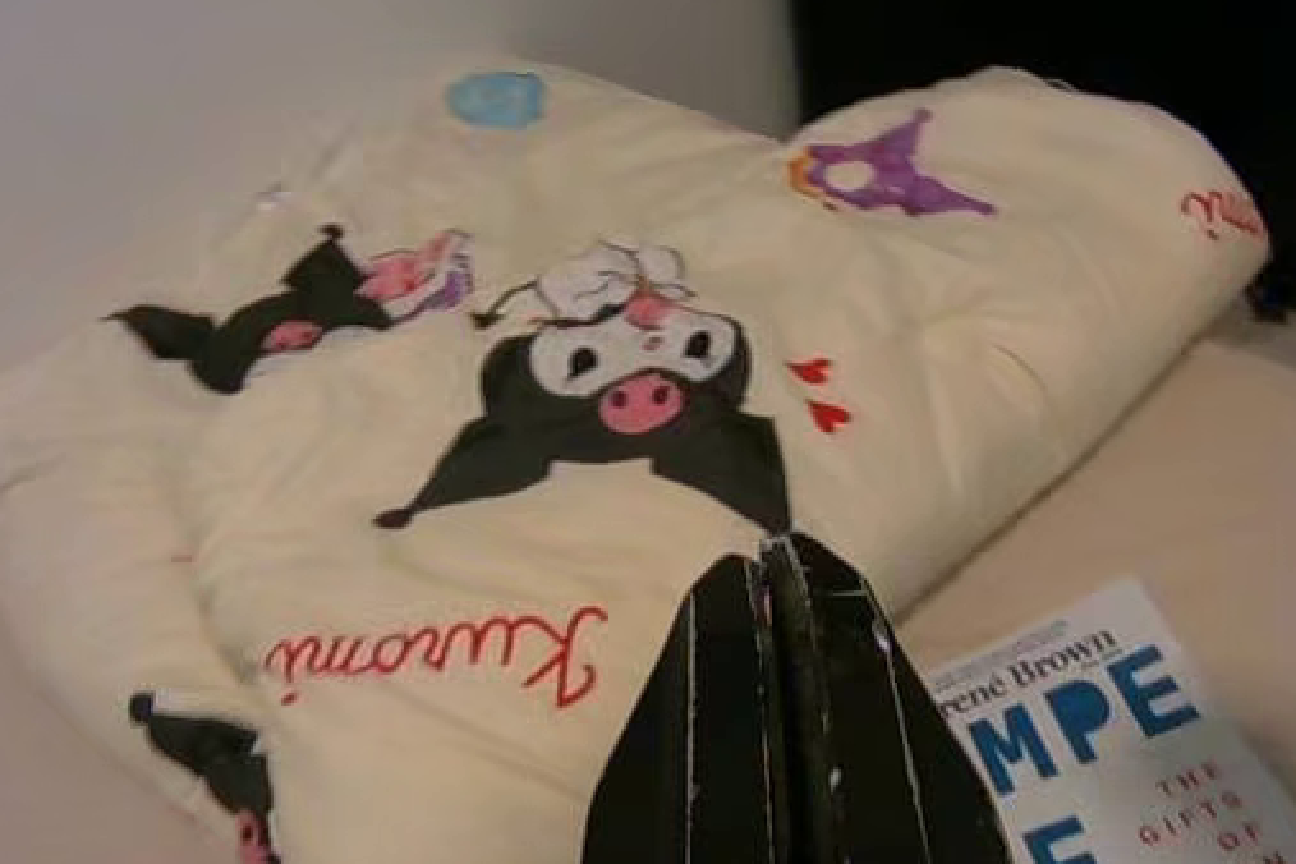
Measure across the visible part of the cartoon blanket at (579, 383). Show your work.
Real span ≈ 66.5 cm
Opposite edges: (136, 766), (915, 93)
Apparent span = √((915 − 136)² + (766 − 93)²) = 1029 px
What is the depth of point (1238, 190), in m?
0.679
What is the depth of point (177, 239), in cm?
84.8
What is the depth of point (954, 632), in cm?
57.6
